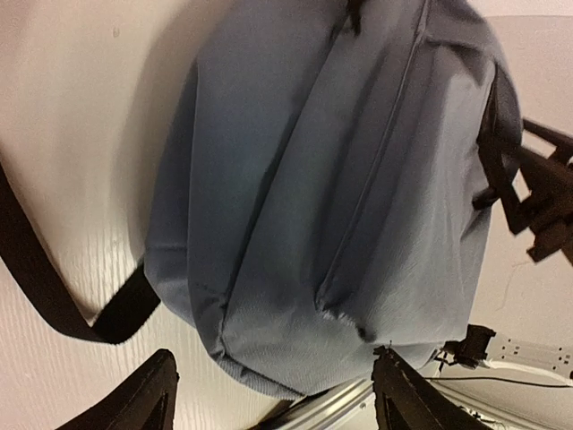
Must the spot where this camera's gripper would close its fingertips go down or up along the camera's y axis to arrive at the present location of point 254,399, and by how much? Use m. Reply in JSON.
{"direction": "down", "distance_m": 0.134}

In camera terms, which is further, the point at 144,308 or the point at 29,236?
the point at 144,308

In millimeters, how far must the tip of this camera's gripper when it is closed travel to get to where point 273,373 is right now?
25

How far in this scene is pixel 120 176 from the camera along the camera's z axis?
15.3 cm

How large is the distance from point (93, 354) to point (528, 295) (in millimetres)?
841

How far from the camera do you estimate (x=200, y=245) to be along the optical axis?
120mm

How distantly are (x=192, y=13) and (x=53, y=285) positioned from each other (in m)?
0.179

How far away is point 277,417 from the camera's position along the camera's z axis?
283 mm

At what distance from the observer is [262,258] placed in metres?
0.116

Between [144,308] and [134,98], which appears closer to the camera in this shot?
[134,98]

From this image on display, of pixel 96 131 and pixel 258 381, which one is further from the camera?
pixel 96 131

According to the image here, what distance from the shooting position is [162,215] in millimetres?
156

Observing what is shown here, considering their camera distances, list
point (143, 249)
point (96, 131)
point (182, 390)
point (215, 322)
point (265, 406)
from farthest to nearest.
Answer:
point (265, 406) > point (182, 390) > point (143, 249) > point (96, 131) > point (215, 322)

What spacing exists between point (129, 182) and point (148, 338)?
0.103 meters

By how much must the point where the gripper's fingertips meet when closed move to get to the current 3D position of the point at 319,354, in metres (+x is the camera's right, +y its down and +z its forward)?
(0.016, 0.008, 0.022)

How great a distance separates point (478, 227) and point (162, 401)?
0.265 m

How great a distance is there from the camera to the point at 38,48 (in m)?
0.107

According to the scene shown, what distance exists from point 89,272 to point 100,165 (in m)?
0.061

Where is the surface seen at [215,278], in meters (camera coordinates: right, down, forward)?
(-0.025, 0.027, 0.117)

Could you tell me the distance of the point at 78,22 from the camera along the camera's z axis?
11.7cm

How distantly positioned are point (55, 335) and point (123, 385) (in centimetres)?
11.9

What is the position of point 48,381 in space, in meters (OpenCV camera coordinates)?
(-0.145, 0.108, 0.133)

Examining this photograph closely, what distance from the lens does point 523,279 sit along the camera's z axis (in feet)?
1.865

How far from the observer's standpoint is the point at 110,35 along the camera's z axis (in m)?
0.131

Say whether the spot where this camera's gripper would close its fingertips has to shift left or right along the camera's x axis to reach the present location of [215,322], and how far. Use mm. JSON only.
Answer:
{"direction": "left", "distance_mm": 25}

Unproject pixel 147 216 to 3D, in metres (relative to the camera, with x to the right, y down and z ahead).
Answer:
(-0.077, 0.004, 0.167)

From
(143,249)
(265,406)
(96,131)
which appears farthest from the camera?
(265,406)
